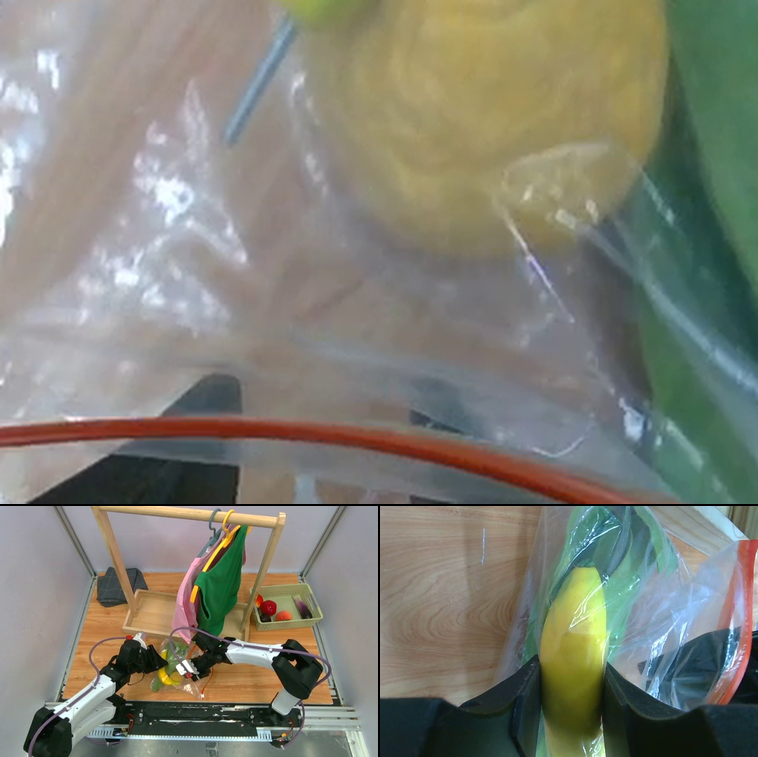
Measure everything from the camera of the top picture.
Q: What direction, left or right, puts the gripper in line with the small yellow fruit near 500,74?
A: right
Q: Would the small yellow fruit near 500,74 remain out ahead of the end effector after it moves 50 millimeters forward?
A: no
